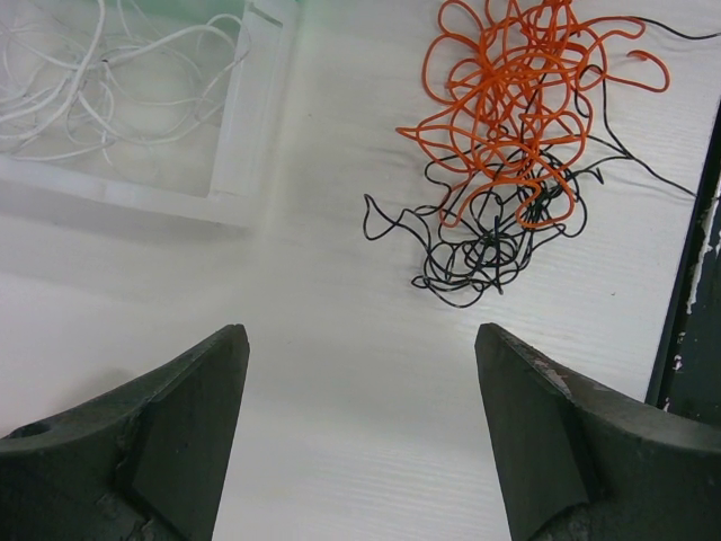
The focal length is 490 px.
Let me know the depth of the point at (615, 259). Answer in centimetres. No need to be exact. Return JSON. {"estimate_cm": 28}
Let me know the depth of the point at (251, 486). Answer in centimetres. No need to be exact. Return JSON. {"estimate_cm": 30}
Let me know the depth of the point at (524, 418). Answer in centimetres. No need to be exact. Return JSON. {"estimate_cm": 10}
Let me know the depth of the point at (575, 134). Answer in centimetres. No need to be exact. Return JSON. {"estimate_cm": 27}
